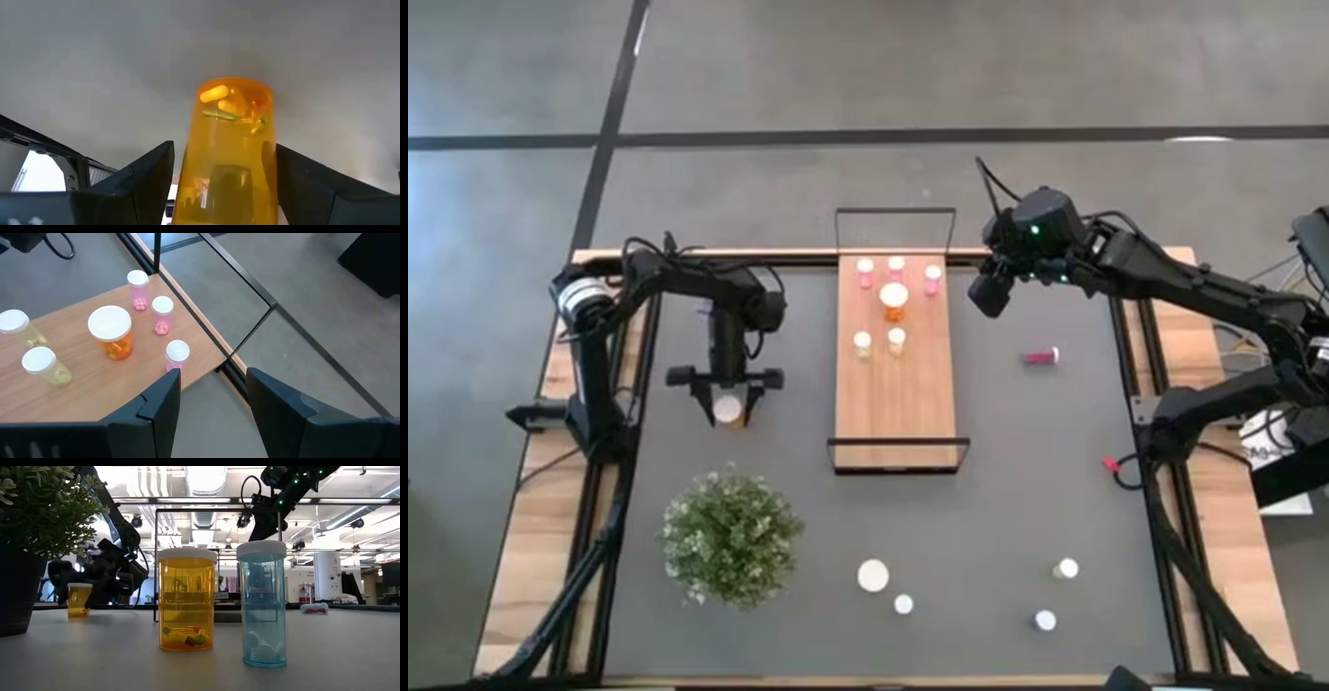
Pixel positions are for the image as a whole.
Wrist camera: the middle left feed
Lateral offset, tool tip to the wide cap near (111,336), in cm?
10.1 centimetres to the left.
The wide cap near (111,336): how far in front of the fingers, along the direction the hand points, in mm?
110 millimetres.
